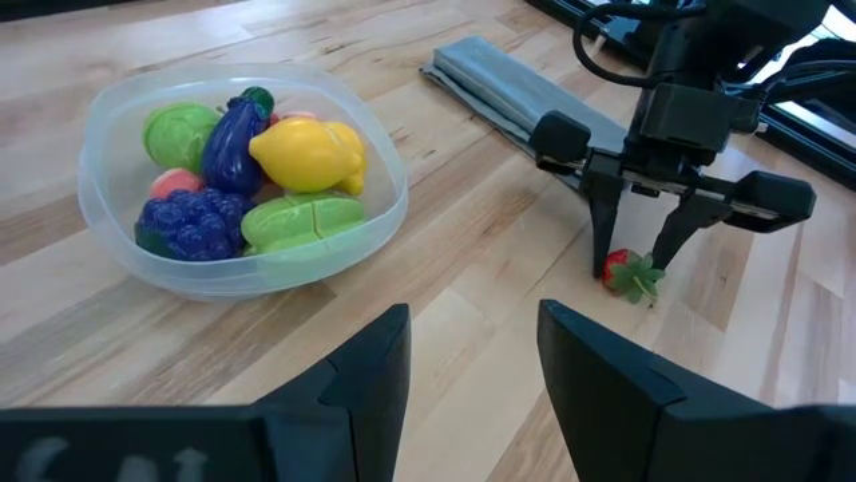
Longest side of the yellow lemon — how long, in millimetres? Roughly is fine. Just the number.
74
Check whether the width of the yellow lemon is under 110 mm.
Yes
What's the depth to the yellow lemon, in millimetres? Roughly is fine. Just the number.
248
Determine the distance from the dark purple aubergine at pixel (233,142) to the yellow lemon at pixel (310,151). Give it in millimetres. Roughly is fine. Just the number.
45
